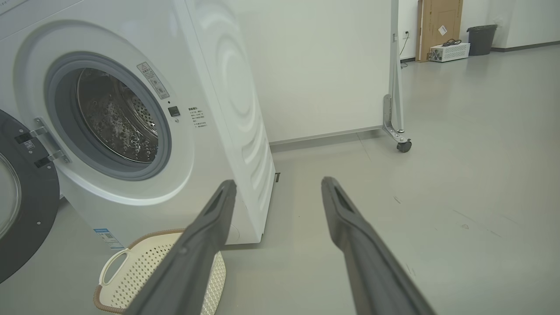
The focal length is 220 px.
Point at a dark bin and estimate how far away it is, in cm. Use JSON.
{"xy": [481, 32], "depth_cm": 224.0}
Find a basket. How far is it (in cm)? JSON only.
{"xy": [131, 267], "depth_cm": 57.5}
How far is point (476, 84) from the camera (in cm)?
147.8
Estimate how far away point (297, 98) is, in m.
1.03
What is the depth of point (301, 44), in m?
0.92
